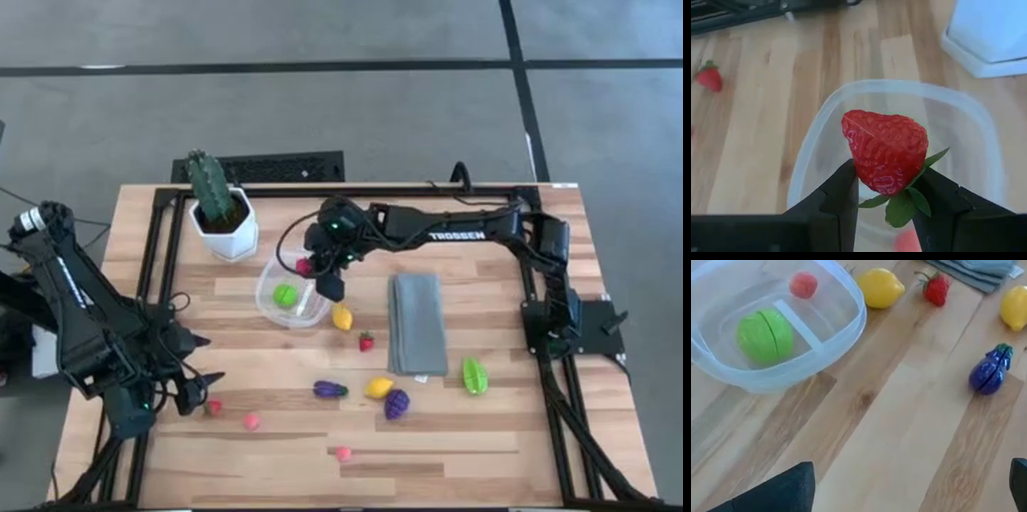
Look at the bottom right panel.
Question: What does the purple toy eggplant @ (x=991, y=370) measure across? Measure in cm.
Answer: I'd say 3.0 centimetres.

Question: camera to the green toy fruit @ (x=764, y=336) distance pls
Measure in cm.
Answer: The camera is 28.3 centimetres from the green toy fruit @ (x=764, y=336).

Question: Which of the yellow toy lemon @ (x=1019, y=305) and the purple toy eggplant @ (x=991, y=370) is the camera farther from?
Answer: Probably the yellow toy lemon.

